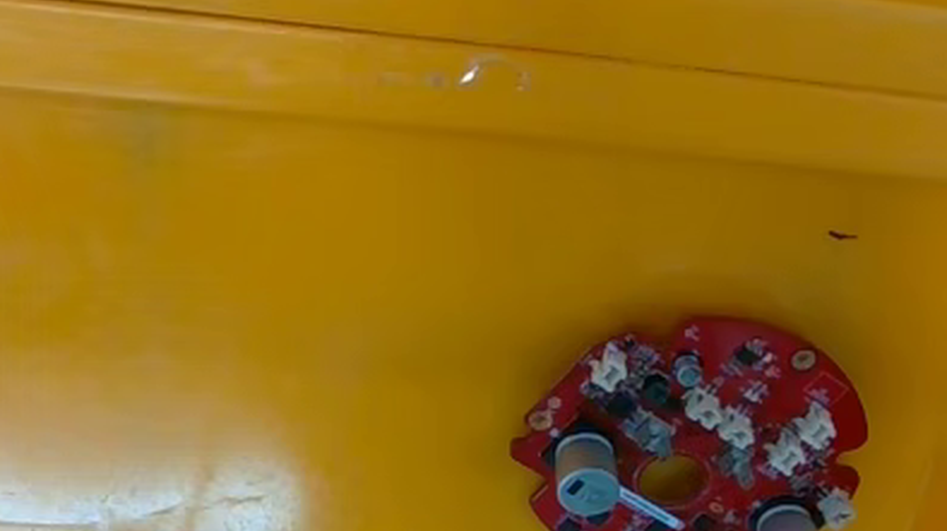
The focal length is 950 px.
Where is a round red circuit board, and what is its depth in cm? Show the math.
Location: (751, 416)
Endpoints: (518, 438), (839, 455)
Size in the image = sqrt((839 - 518)^2 + (455 - 438)^2) = 321 px
Real size ≈ 8.7 cm
Distance = focal length * real size / size in the image = 950 * 8.7 / 321 = 25.7 cm
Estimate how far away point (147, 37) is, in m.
0.152
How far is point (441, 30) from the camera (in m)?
0.155
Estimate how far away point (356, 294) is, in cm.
24.1
